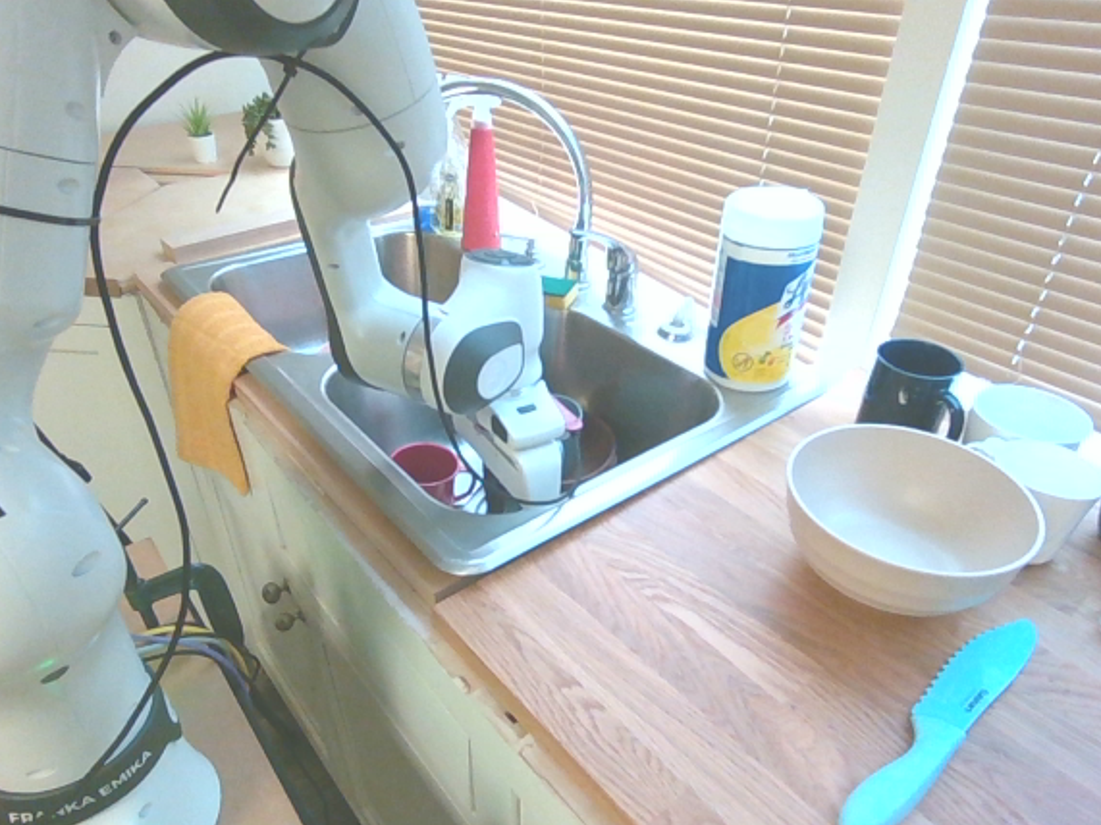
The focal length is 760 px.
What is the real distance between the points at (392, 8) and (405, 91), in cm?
4.6
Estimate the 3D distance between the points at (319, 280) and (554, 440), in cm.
27.7
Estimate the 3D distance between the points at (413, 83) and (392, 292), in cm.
26.0
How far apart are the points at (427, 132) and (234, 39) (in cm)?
17.2
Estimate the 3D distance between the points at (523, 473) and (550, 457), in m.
0.03
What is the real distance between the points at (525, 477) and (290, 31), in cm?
48.2
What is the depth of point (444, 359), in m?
0.66
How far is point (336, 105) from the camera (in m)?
0.47
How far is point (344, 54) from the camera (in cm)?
45.0
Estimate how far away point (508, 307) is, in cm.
71.0
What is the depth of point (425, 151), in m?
0.52
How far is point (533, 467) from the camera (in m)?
0.77
